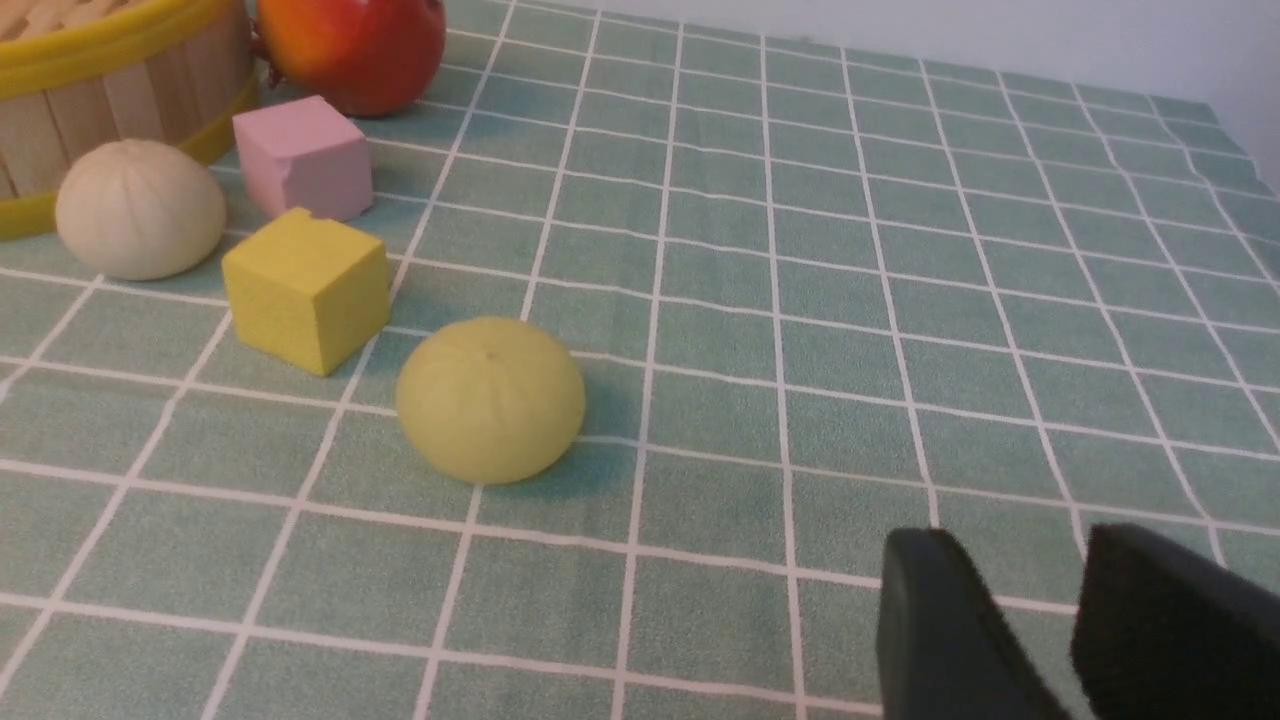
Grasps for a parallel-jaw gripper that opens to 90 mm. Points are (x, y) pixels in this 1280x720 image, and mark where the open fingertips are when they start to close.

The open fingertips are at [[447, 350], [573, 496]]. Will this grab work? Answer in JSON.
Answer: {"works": true}

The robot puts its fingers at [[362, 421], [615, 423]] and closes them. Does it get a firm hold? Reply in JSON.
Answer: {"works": true}

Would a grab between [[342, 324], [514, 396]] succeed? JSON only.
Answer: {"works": false, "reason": "finger_hits_object"}

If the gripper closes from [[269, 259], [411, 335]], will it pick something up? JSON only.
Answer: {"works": true}

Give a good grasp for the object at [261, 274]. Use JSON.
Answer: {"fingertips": [[167, 329], [449, 299]]}

